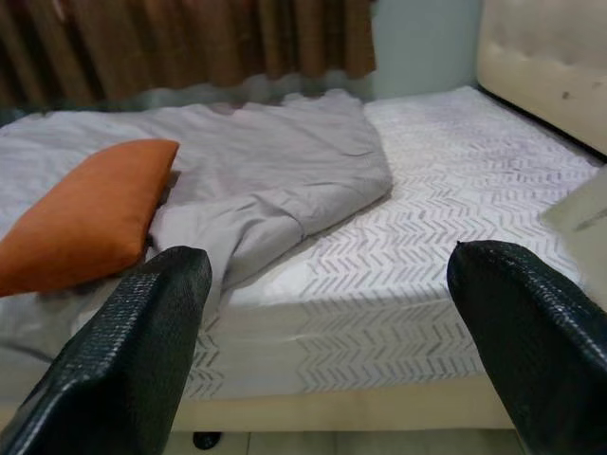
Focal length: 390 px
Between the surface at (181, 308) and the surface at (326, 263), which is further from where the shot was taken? The surface at (326, 263)
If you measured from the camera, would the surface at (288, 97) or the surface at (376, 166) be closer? The surface at (376, 166)
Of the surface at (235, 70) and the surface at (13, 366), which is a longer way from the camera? The surface at (235, 70)
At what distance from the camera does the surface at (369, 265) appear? About 589 millimeters
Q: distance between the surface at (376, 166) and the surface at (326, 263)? About 321 millimeters
